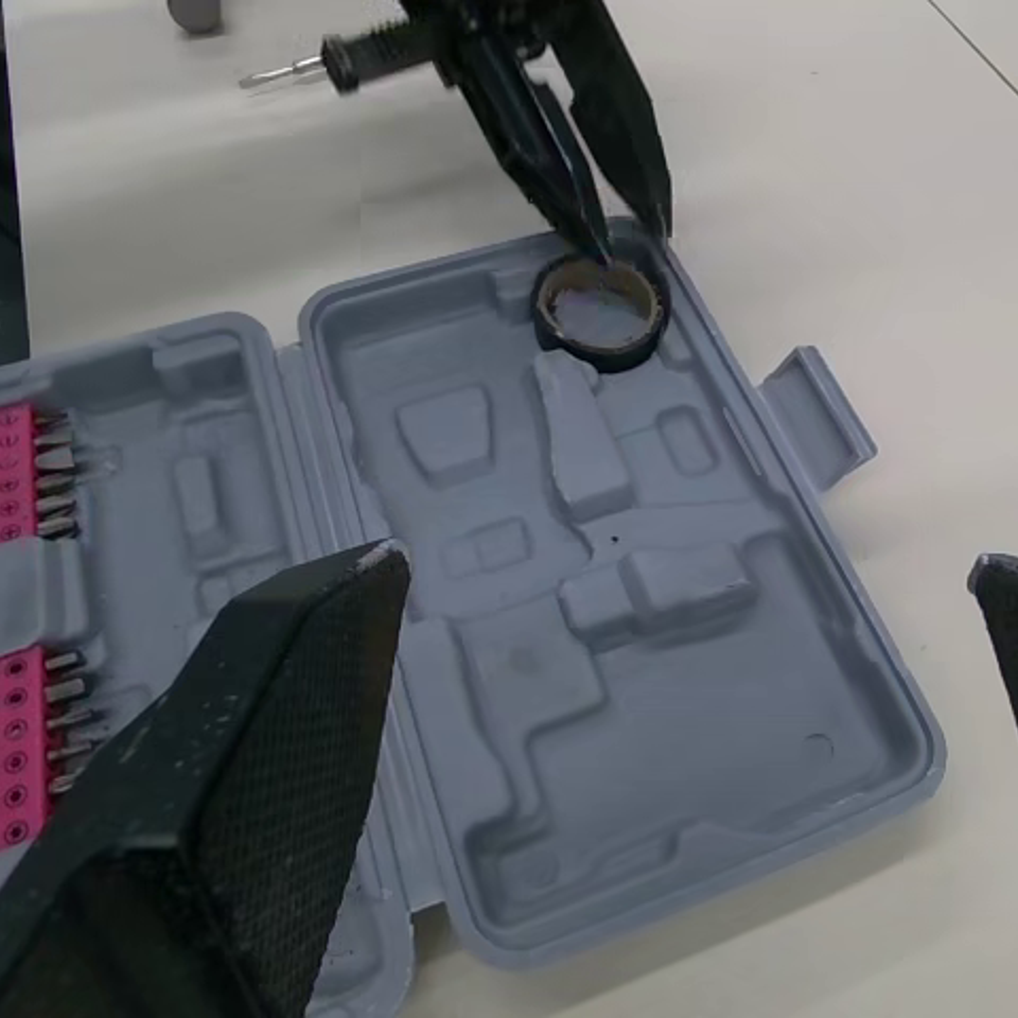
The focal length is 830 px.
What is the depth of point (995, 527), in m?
0.247
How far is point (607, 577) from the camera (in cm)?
21.6
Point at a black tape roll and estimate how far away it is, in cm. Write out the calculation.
Position in the image: (635, 281)
Opposite edges: (532, 318), (670, 307)
Size in the image = √((670 − 532)² + (318 − 307)²) = 138 px
Physical size ≈ 4.3 cm
Depth = focal length × physical size ÷ size in the image = 830 × 4.3 ÷ 138 = 25.9 cm
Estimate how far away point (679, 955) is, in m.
0.191
